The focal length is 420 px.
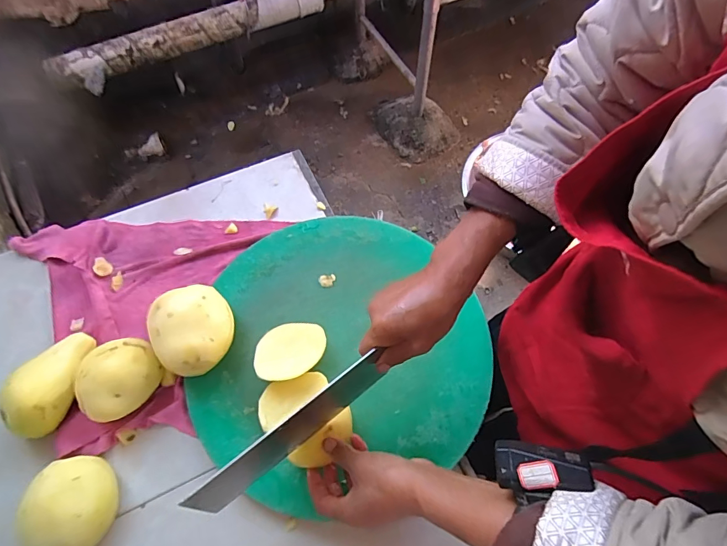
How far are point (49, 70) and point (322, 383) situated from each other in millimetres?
1470

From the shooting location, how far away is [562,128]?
0.34m

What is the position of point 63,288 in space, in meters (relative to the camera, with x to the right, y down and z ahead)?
(-0.461, 0.023, 0.661)

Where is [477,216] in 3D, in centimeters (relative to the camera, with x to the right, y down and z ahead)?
(10.5, -5.2, 38.4)

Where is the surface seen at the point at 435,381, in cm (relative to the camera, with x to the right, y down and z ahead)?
(9.7, 14.5, 56.7)

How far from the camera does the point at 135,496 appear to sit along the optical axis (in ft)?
1.74

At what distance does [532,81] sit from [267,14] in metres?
1.12

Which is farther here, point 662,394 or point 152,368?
point 152,368

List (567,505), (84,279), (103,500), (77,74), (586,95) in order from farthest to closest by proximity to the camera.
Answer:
(77,74)
(84,279)
(103,500)
(586,95)
(567,505)

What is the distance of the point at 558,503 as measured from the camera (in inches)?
11.96

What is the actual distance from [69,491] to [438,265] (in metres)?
0.48

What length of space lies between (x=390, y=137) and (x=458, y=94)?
353 millimetres

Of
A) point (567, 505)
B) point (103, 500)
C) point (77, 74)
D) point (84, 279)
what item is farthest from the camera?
point (77, 74)

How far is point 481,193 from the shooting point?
0.38 m

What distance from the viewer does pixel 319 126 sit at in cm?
170.8

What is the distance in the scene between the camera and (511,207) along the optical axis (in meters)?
0.36

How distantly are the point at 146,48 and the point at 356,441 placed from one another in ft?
5.13

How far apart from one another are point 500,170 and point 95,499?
558 mm

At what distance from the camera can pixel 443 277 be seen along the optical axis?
392mm

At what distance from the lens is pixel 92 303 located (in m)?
0.63

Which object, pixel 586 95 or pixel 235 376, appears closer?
pixel 586 95

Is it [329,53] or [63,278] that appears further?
[329,53]

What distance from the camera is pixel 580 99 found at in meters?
0.34
